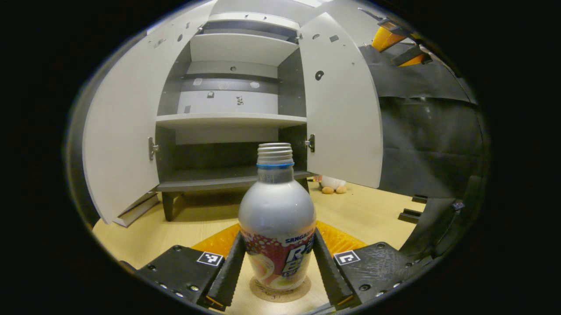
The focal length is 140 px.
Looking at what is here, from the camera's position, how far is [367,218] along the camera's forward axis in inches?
12.58

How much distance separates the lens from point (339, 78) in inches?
11.12

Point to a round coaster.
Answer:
(280,292)

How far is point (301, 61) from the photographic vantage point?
1.371 feet

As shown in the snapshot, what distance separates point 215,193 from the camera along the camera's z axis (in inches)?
21.55

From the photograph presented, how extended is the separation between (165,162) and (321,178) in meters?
0.605

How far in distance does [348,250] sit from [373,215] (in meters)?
0.366

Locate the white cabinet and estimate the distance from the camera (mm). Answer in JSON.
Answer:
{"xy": [232, 118], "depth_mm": 331}

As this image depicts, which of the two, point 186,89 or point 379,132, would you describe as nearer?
point 379,132

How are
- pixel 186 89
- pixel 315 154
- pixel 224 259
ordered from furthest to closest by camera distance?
pixel 186 89
pixel 315 154
pixel 224 259

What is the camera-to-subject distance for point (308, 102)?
0.413 metres

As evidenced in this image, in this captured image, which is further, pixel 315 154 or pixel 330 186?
pixel 330 186

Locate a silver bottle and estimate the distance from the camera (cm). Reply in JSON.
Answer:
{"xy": [277, 219], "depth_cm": 8.2}

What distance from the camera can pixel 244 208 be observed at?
9.5 centimetres

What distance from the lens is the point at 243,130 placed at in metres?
0.577

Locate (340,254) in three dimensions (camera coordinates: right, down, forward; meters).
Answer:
(0.041, 0.072, 0.066)

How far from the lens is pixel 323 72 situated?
32.6 cm

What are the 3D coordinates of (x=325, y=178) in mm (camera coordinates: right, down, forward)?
(195, 91, 568)

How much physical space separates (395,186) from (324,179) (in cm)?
64.2

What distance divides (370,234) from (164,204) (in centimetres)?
54.7
